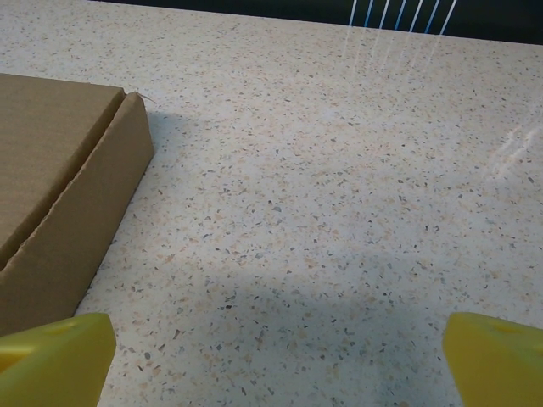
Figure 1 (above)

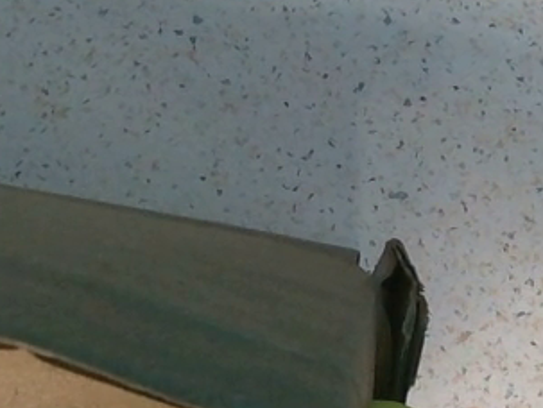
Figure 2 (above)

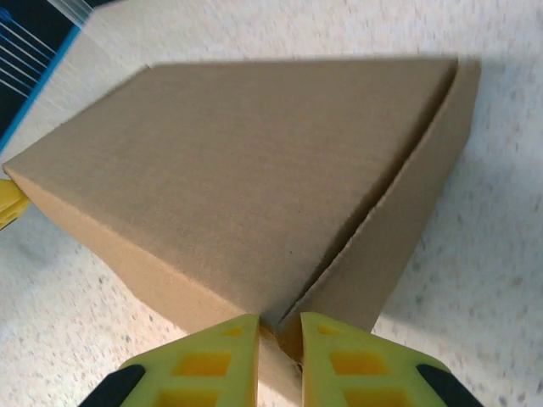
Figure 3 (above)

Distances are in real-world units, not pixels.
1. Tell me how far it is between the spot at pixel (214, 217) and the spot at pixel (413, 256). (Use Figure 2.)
~0.078 meters
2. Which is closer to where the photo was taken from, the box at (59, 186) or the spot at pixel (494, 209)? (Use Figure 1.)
Should be the box at (59, 186).
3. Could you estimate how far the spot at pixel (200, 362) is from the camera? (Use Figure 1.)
The spot at pixel (200, 362) sits about 0.153 meters away.
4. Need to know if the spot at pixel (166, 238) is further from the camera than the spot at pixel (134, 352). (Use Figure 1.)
Yes.
